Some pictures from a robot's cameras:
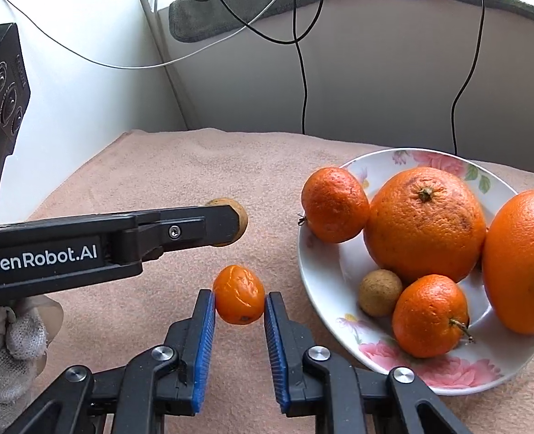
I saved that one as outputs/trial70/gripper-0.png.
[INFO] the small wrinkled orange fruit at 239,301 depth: 11.7 cm.
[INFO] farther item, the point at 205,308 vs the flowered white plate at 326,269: The flowered white plate at 326,269.
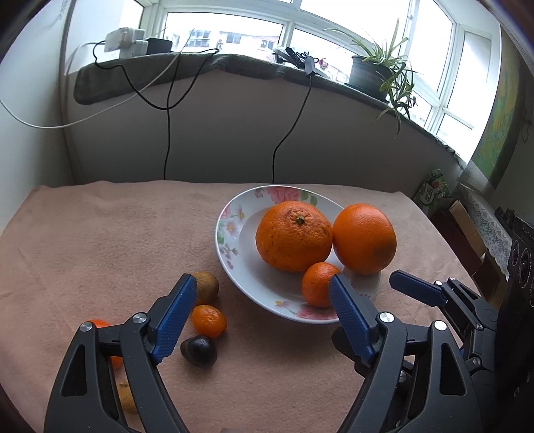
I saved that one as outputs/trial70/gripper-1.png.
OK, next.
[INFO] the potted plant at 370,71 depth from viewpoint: 39.0 cm.
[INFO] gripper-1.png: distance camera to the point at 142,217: 21.4 cm.
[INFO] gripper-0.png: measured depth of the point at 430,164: 19.6 cm.
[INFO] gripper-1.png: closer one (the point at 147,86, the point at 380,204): The point at 147,86.
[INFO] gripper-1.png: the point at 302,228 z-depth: 17.0 cm.
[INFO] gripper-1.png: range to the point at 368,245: 16.0 cm.
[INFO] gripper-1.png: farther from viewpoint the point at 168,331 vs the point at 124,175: The point at 124,175.
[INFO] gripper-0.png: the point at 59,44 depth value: 26.4 cm.
